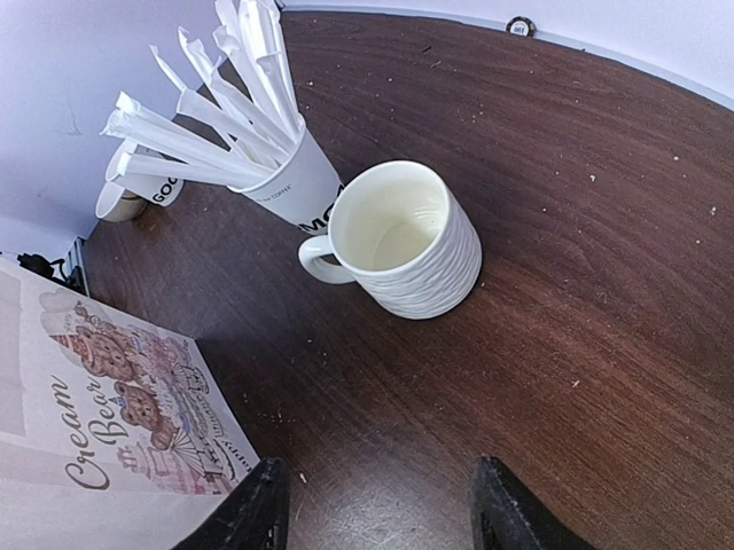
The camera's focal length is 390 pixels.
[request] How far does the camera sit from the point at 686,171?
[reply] 10.0 in
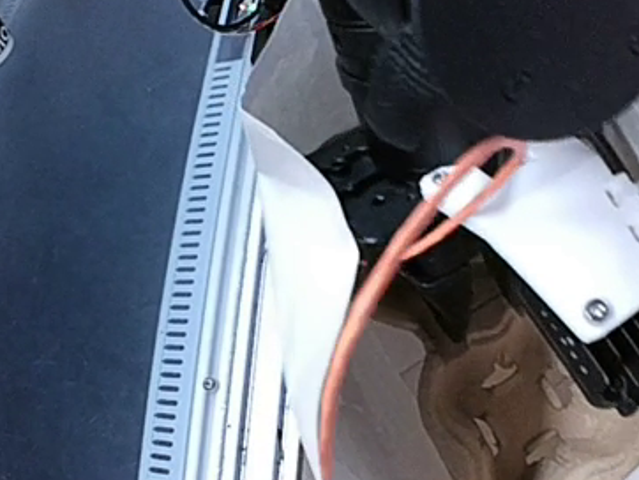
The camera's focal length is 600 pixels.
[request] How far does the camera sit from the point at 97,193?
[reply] 21.5 in
